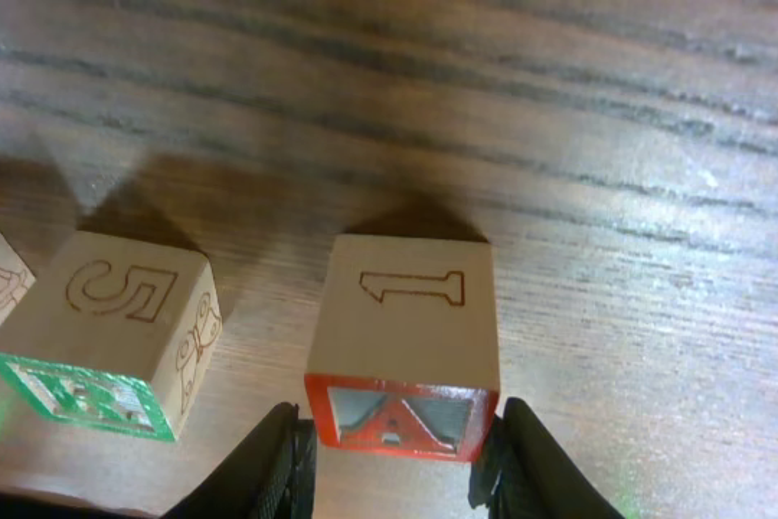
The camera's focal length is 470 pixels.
Report the depth value at the block at (404, 384).
About 75 millimetres

Would a ruler show the block at (404, 384) as wider than 14 millimetres? Answer yes or no.
Yes

